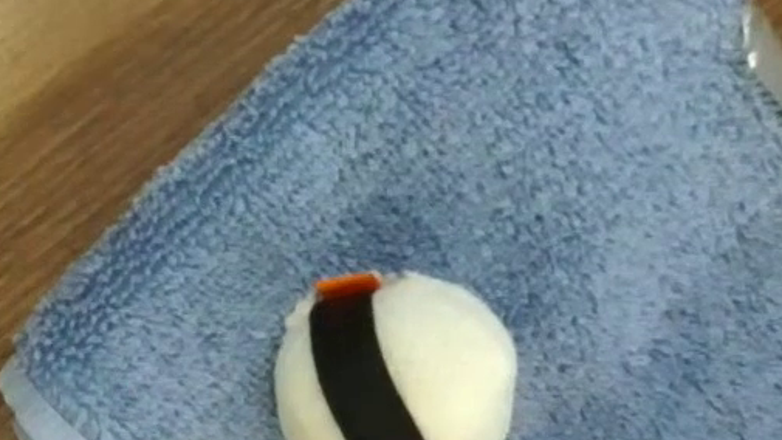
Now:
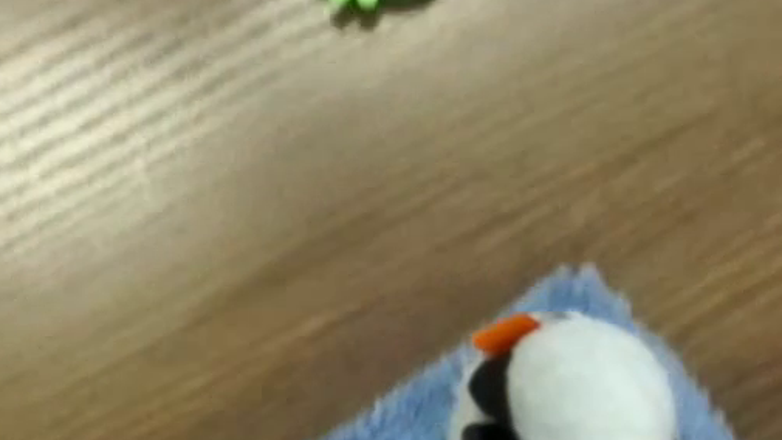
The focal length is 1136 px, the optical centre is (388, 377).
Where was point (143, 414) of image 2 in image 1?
[105, 44]
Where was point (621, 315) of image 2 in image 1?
out of view
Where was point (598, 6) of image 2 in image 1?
out of view
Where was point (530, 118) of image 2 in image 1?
out of view
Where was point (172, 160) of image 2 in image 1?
out of view
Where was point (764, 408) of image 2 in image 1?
out of view
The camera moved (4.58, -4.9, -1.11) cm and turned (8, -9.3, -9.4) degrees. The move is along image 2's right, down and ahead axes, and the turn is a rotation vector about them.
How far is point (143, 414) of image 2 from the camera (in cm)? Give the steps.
Match in image 1: (105, 44)
Lens distortion: small
With the camera's turn undone = (105, 44) rotated by (-8, 9.3, 9.4) degrees = (342, 191)
Disparity in y = 191 − 414 = -223 px
Pixels from centre = 191 − 377 = -186 px
Depth = (focal length × move down − pixels from centre × move ahead) / disparity = (1136 × (-4.9) − (-186) × (-1.11)) / (-223) = (-5566.4 − 206.46) / (-223) = -5772.86 / (-223) = 25.9 cm
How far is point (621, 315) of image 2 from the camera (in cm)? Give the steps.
Match in image 1: out of view, so can't triangulate
Depth by eye ≈ 25.0 cm
